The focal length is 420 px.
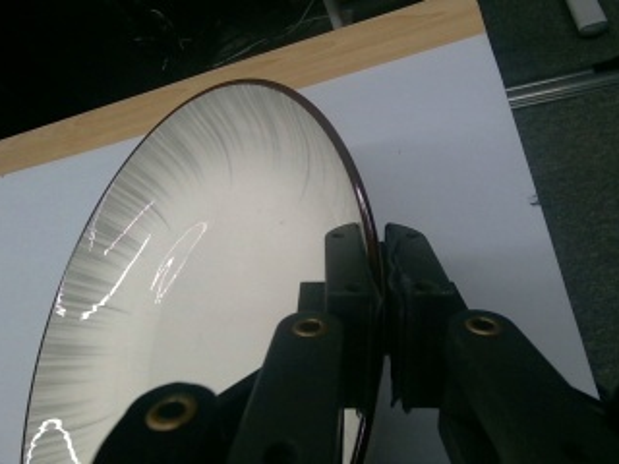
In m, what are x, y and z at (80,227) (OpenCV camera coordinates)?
(-0.151, -0.003, 0.286)

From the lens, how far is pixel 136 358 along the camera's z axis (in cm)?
21.0

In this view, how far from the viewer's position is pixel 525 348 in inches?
2.42

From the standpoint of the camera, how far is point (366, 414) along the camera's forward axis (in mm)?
77

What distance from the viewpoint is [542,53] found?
1.17 metres

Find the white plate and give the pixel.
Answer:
(217, 281)

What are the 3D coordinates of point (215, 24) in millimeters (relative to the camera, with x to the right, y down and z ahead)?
(-403, -899, 1838)

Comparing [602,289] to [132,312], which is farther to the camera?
[602,289]

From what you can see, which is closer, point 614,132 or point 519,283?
point 519,283

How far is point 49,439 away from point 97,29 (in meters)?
1.48

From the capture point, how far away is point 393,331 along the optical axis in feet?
0.27

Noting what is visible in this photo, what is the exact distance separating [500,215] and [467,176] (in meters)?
0.03

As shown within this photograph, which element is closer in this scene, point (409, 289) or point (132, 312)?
point (409, 289)

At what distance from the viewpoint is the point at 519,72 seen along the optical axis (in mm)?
1156

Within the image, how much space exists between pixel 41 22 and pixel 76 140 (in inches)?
45.87

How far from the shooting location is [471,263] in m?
0.17

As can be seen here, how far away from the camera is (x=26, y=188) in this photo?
1.140 feet

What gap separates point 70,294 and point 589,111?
122.4 cm
